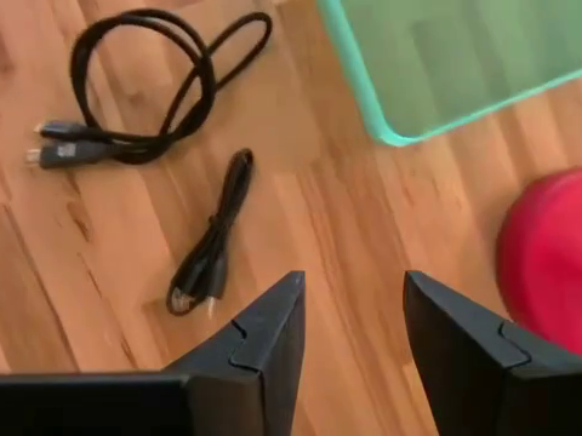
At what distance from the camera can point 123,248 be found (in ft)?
0.976

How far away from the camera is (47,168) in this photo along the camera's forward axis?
283 millimetres

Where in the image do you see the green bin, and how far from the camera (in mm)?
(497,55), 295 mm

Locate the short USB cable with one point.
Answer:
(212, 252)

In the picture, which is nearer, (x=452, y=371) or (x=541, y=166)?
(x=452, y=371)

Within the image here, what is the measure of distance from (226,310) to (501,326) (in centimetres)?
25.0

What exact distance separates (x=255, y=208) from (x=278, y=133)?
0.059 m

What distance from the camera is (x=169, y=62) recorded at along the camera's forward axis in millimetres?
297

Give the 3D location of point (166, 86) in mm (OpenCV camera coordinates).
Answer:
(-91, -97, 297)

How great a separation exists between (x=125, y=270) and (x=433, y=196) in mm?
238

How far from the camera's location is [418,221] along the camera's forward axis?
29.7cm

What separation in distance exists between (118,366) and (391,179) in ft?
0.808

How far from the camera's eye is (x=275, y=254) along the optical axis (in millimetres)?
297

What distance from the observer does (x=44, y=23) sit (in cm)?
29.7

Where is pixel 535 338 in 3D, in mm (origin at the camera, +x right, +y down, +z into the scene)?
(42, 21, 64)

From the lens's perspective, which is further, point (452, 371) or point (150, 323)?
point (150, 323)

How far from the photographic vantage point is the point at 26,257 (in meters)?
0.298

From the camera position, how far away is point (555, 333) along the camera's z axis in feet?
0.888

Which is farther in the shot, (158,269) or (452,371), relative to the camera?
(158,269)
